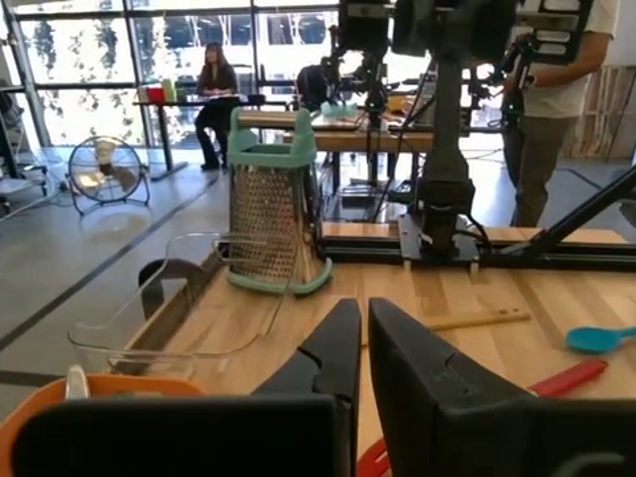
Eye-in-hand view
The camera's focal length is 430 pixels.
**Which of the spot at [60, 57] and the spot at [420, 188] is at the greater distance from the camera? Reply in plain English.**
The spot at [60, 57] lies farther out.

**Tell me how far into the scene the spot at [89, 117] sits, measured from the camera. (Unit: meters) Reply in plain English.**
The camera is 4.38 m from the spot at [89, 117].

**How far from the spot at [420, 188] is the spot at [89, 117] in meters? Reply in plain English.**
4.61 m

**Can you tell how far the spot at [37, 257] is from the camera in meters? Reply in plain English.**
Its depth is about 2.80 m.

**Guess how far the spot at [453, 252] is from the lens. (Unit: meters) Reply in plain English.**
About 0.70 m from the camera.

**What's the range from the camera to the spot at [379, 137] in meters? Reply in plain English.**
Looks like 1.85 m.

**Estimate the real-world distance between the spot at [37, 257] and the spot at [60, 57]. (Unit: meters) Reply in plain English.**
approx 2.54 m

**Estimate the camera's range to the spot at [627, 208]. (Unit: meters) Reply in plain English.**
It's roughly 2.10 m from the lens.

